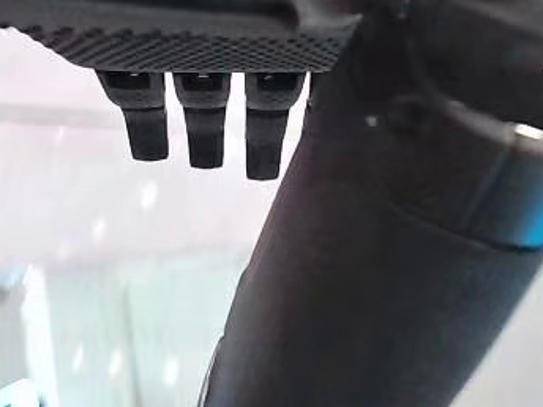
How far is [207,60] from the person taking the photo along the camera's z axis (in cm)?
9.1

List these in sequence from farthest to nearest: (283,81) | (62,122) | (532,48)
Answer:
(62,122) → (283,81) → (532,48)

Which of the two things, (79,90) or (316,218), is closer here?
(316,218)

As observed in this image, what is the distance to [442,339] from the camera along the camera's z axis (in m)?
0.063

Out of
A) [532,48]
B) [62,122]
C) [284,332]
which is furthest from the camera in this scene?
[62,122]

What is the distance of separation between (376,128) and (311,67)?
0.039 meters

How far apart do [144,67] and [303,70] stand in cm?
3.2

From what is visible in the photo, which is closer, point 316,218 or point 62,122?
point 316,218

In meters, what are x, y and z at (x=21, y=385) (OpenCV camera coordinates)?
(-0.285, 0.208, 0.519)

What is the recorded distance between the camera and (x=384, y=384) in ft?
0.217

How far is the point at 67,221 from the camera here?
0.592 meters

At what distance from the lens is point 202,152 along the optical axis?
0.583 ft

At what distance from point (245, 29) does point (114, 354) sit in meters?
0.604

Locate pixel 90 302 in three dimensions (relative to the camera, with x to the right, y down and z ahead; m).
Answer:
(-0.230, 0.125, 0.587)

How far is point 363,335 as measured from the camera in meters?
0.063

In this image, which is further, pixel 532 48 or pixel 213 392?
pixel 213 392

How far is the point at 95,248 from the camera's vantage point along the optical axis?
60.6cm

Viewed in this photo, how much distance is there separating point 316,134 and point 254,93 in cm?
8.0

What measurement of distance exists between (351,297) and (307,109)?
0.026 meters

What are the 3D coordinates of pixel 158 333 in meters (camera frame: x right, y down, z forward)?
(-0.153, 0.177, 0.631)

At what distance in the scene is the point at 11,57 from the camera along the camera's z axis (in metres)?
0.582

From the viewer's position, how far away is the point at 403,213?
5.6cm

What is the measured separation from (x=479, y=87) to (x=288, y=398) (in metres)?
0.051
